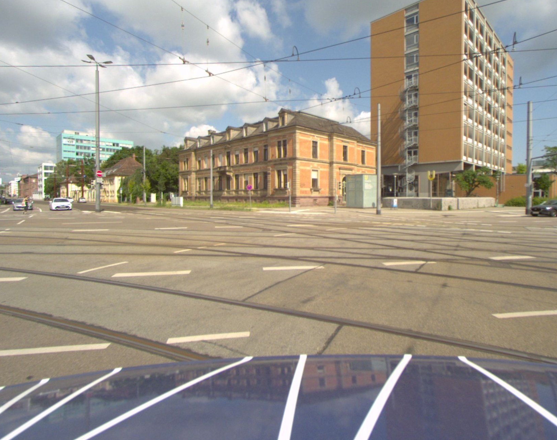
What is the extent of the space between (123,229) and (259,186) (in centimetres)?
3377

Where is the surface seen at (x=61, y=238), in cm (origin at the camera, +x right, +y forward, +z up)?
(-857, 1317, -69)

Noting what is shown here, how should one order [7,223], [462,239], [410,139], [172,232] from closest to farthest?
[462,239] < [172,232] < [7,223] < [410,139]

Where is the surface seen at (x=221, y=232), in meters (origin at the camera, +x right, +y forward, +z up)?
(-2.51, 14.40, -0.54)

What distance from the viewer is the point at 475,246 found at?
33.9 feet

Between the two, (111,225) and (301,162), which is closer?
(111,225)

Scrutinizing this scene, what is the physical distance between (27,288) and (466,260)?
10.1 metres

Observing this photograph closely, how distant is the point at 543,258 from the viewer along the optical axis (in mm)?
8269

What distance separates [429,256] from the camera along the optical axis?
881 cm

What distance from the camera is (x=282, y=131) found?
42.5 meters

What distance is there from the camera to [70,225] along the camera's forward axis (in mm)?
18282

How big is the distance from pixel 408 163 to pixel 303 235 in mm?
51922

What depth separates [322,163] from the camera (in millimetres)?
44148

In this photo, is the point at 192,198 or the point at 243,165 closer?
the point at 243,165

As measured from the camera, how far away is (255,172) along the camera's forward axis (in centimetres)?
4940

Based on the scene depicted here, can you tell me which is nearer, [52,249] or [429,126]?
[52,249]

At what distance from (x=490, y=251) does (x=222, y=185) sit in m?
51.7

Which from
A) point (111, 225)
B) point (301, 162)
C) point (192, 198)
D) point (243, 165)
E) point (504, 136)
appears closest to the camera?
point (111, 225)

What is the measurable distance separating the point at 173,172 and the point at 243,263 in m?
72.4

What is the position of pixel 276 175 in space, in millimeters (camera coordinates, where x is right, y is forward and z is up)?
(-40, 44045, 6463)

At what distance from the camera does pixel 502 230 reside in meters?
15.0

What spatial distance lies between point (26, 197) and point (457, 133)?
2288 inches

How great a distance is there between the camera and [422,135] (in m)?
54.5
